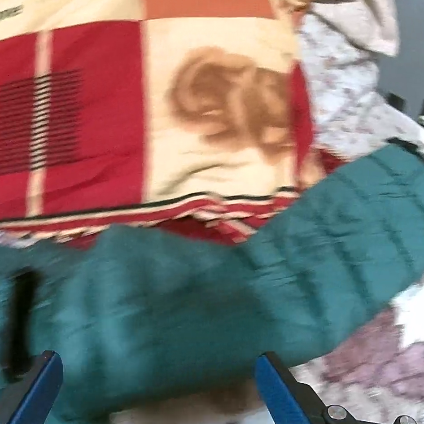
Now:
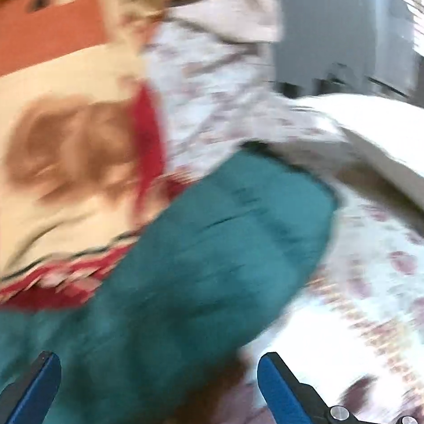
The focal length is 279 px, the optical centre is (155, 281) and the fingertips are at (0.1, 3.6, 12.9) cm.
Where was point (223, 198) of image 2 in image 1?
[384, 176]
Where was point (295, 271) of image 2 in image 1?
out of view
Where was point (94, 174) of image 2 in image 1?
[255, 129]
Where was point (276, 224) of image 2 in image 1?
[423, 206]
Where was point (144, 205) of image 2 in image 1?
[304, 166]
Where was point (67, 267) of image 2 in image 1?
[224, 206]
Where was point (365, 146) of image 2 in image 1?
out of view
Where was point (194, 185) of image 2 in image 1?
[355, 161]
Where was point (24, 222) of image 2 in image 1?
[183, 155]
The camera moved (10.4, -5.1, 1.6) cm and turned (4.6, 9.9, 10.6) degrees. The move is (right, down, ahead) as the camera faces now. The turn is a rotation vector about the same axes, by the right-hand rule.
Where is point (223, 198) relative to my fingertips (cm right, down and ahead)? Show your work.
Same point in image 1: (384, 176)
Lens distortion: too large to triangulate
Depth ~ 19.9 cm
Right of the camera ~ 5.1 cm
Down from the camera ~ -6.3 cm
Offset = (right, down, depth) - fingertips = (5.1, -6.3, 19.9) - (0.1, 3.6, 12.9) = (5.0, -9.9, 7.0) cm
Between the fingers? no
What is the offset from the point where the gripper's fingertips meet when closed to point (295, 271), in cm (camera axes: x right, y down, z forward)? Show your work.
Same point in image 1: out of view, so can't triangulate
Depth ~ 15.7 cm
Right of the camera ~ 8.7 cm
Down from the camera ~ -0.6 cm
Offset = (right, down, depth) - fingertips = (8.7, -0.6, 15.7) - (0.1, 3.6, 12.9) = (8.6, -4.2, 2.8) cm
Between the fingers? no
